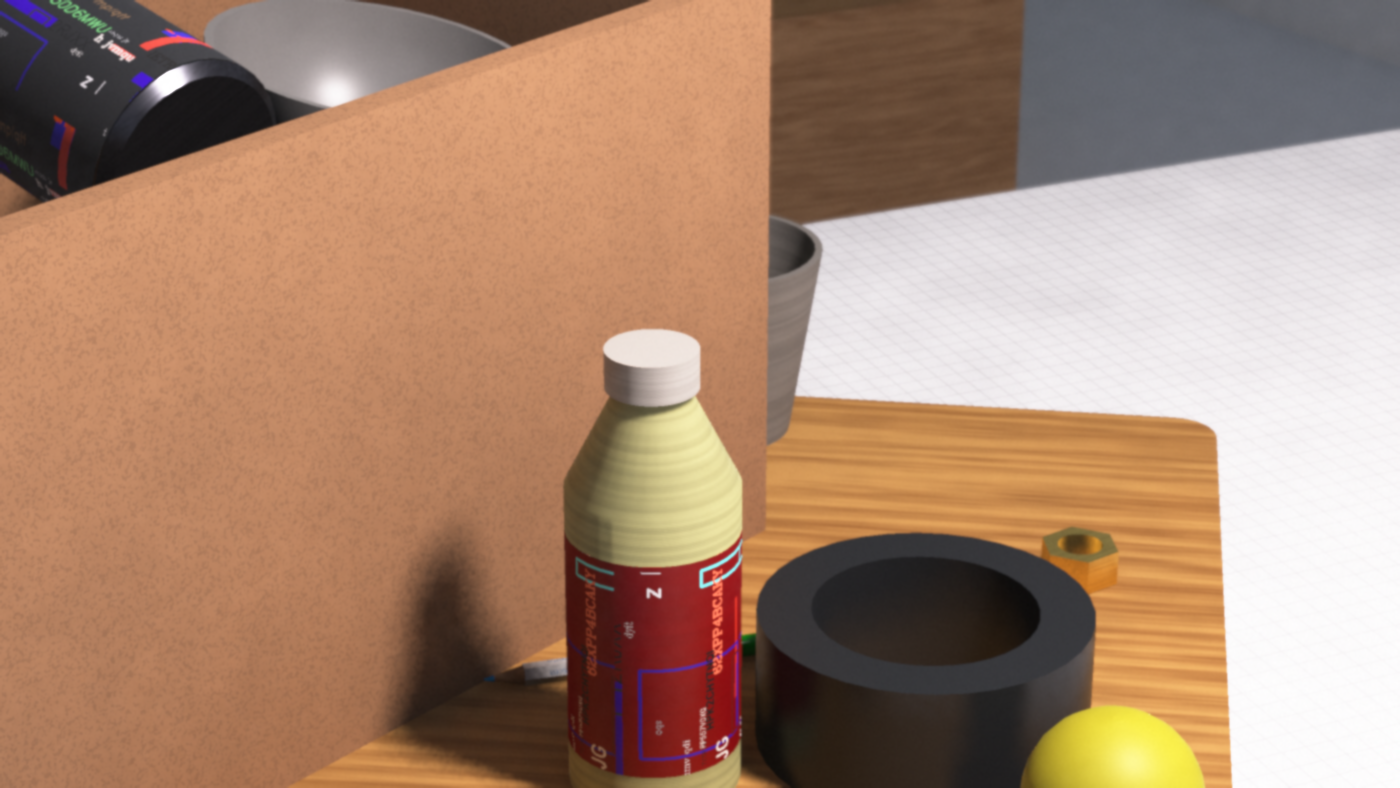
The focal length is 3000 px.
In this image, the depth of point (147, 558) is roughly 90.7 centimeters.
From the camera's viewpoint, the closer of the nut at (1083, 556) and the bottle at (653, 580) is the bottle.
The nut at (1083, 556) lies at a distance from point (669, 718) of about 21.8 centimeters.
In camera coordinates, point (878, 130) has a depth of 329.4 centimeters.
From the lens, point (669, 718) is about 95.2 centimeters away.
